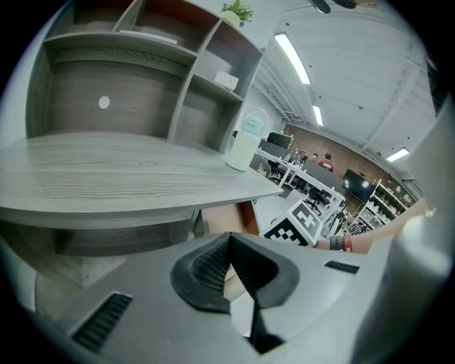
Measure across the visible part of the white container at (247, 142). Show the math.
True size ≈ 7.8 cm
Edge pixels: (236, 134), (259, 143)
Apparent size = √((259 - 236)² + (143 - 134)²) = 25 px
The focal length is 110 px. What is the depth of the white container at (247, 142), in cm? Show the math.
Distance from the camera = focal length · true size / apparent size = 110 · 7.8 / 25 = 34.3 cm
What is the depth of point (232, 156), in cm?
35.4
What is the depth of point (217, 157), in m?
0.413
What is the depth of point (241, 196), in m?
0.208
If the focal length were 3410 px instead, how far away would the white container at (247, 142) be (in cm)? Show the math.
Distance from the camera = focal length · true size / apparent size = 3410 · 7.8 / 25 = 1063.9 cm
